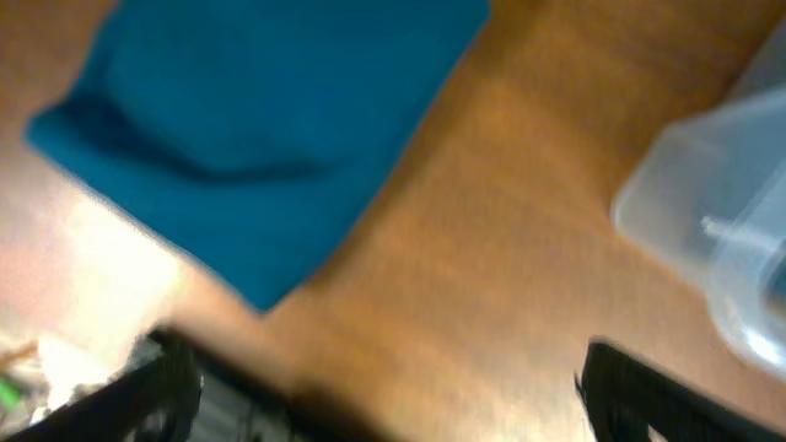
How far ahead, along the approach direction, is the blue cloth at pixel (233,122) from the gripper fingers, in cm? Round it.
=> 15cm.
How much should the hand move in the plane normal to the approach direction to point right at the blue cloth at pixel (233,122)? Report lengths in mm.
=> 88mm left, 25mm up.
